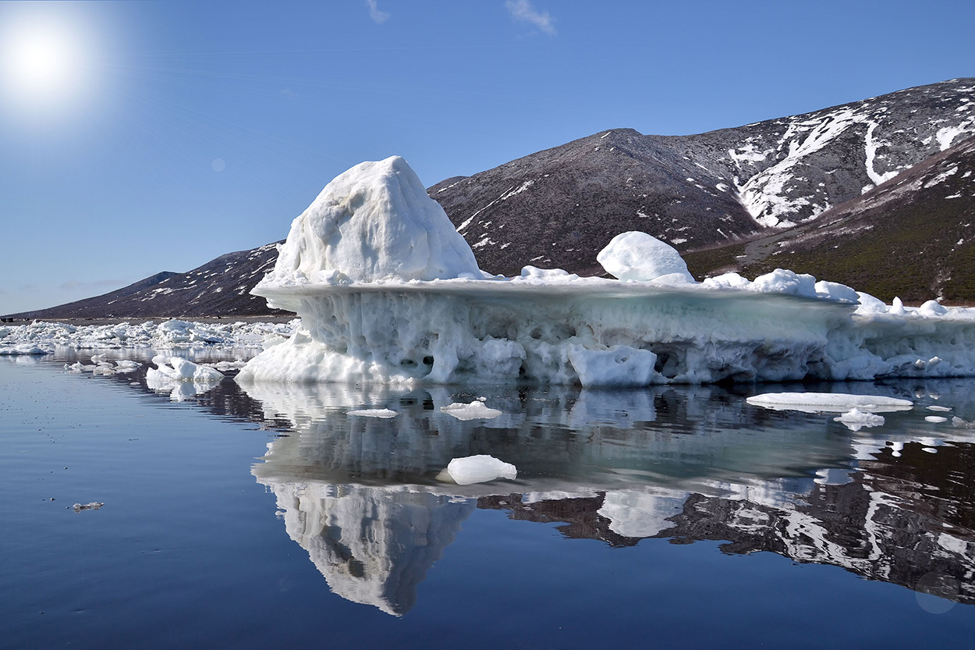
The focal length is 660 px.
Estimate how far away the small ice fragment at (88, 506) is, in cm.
535.5
